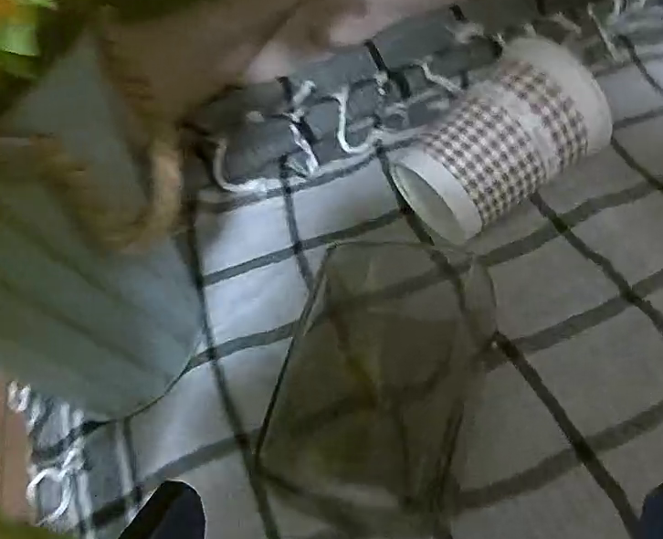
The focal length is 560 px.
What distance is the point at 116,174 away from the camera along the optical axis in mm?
200

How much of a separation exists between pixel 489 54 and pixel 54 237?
0.888 feet

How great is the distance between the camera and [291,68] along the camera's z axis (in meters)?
0.348

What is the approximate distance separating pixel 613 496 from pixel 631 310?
0.082 metres

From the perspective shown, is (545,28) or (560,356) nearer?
(560,356)

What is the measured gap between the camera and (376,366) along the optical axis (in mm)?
235

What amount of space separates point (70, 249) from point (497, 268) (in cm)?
18.1

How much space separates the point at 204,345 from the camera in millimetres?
278

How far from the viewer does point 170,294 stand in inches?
10.06

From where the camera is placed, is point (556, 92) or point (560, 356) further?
point (556, 92)

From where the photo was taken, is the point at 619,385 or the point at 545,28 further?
the point at 545,28

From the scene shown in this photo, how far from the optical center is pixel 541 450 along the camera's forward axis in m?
0.187

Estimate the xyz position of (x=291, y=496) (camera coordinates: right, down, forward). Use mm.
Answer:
(-18, 89, 209)

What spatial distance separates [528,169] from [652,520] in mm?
178

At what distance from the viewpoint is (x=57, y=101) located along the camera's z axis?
6.38 inches

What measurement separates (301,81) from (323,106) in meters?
0.024

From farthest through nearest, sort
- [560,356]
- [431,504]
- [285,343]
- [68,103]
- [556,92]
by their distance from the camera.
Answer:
[285,343] > [556,92] > [560,356] > [431,504] > [68,103]

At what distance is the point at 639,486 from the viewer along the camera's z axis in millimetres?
165

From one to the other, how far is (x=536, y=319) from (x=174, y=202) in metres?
0.160

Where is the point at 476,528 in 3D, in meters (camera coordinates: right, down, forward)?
(0.049, 0.091, 0.177)

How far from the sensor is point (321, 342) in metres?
0.252

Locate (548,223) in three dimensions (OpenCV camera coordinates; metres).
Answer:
(0.103, -0.024, 0.255)

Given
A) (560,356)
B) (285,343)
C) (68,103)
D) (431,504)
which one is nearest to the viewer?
(68,103)
